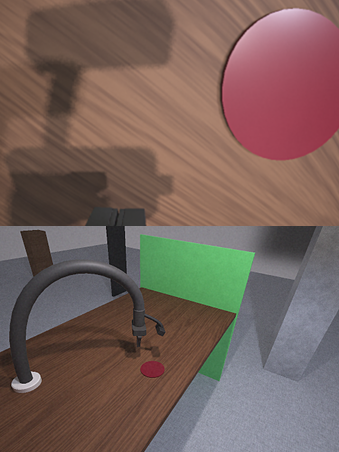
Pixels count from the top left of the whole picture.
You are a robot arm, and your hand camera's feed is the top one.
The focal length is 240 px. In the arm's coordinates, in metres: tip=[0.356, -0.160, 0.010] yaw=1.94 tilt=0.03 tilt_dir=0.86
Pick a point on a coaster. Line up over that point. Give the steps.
Coaster: at (287, 84)
Spot straight below the gripper: (131, 159)
Offset right in the picture ≈ 0.095 m
Offset up in the picture ≈ 0.053 m
Picture right, in the arm's axes = (cos(yaw), sin(yaw)) = (cos(1.94), sin(1.94)) = (-0.361, 0.933)
Picture up, in the arm's axes = (-sin(yaw), cos(yaw)) = (-0.933, -0.361)
Move = offset right × picture right + offset up × picture up = 0.095 × (-0.361, 0.933) + 0.053 × (-0.933, -0.361) = (-0.084, 0.070) m
New position = tip + move = (0.356, -0.160) + (-0.084, 0.070) = (0.272, -0.090) m
Distance to move = √((-0.084)² + 0.070²) = 0.109 m
Lined up before the move (within 0.02 m)? 0.109 ≥ 0.02, so no
